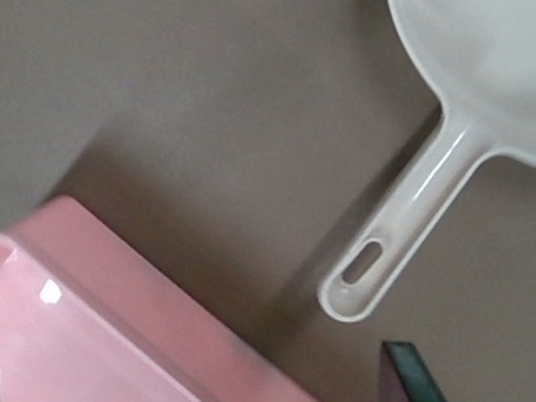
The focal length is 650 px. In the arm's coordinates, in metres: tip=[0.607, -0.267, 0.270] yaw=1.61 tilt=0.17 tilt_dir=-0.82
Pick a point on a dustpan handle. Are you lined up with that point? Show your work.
Dustpan handle: pixel (449, 156)
Where the gripper would land: (267, 145)
Gap right in the picture ≈ 0.106 m
Gap up in the picture ≈ 0.006 m
Picture right, in the arm's axes = (cos(yaw), sin(yaw)) = (cos(1.61), sin(1.61)) = (-0.039, 0.999)
Picture up, in the arm's axes = (-sin(yaw), cos(yaw)) = (-0.999, -0.039)
Move = gap right * picture right + gap up * picture up = 0.106 * (-0.039, 0.999) + 0.006 * (-0.999, -0.039) = (-0.010, 0.106) m
New position = tip + move = (0.607, -0.267) + (-0.010, 0.106) = (0.597, -0.161) m
Distance to move = sqrt((-0.010)^2 + 0.106^2) = 0.106 m
Lined up (within 0.02 m)? 0.106 >= 0.02, so no
